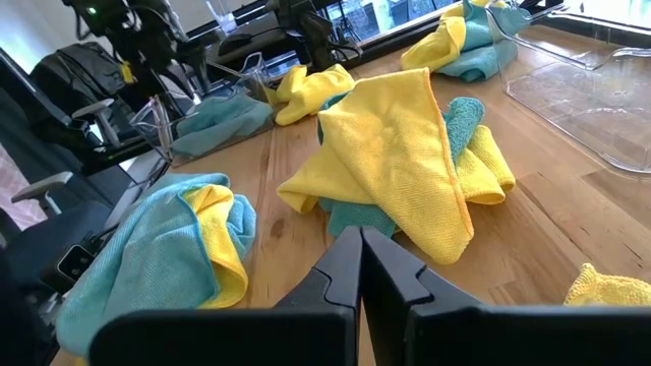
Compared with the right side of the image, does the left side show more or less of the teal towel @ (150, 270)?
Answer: more
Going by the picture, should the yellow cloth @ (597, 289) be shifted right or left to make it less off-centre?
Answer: left
